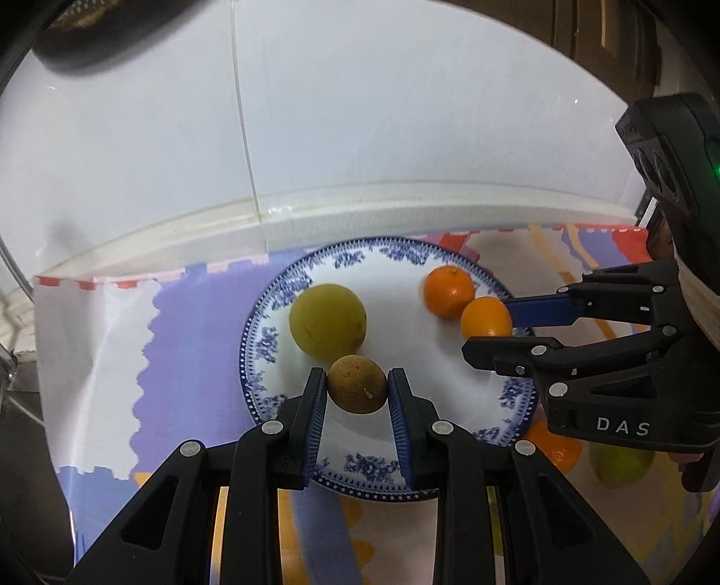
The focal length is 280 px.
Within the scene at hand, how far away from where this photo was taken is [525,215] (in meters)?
0.283

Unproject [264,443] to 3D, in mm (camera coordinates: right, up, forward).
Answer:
(-27, -40, 71)

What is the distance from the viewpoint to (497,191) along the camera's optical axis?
0.266 meters

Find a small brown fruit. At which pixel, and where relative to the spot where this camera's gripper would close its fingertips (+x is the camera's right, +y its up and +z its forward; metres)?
(357, 383), offset (0.001, 0.002, -0.017)

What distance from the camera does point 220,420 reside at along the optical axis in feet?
0.508

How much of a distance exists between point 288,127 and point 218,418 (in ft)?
0.721

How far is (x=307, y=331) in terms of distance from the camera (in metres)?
0.159

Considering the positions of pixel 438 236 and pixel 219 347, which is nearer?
pixel 219 347

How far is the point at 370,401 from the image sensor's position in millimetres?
113

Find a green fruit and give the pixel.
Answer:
[623, 466]

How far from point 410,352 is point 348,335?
5.4 centimetres

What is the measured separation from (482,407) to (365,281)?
0.448 ft

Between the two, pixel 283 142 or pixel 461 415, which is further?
pixel 283 142

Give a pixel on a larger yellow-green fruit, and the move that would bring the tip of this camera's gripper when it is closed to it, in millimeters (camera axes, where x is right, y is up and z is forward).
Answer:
(328, 322), offset (-16, 25, 28)

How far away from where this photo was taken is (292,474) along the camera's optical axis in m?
0.065

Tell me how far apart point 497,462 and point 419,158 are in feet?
0.802

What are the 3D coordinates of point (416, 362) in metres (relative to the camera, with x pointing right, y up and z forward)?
(0.041, -0.039, 0.185)

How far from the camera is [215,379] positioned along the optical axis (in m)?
0.174

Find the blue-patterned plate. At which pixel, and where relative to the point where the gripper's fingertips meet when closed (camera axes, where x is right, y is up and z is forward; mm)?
(287,279), offset (-57, 56, 92)

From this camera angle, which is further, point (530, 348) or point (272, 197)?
point (272, 197)

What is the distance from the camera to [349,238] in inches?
10.22
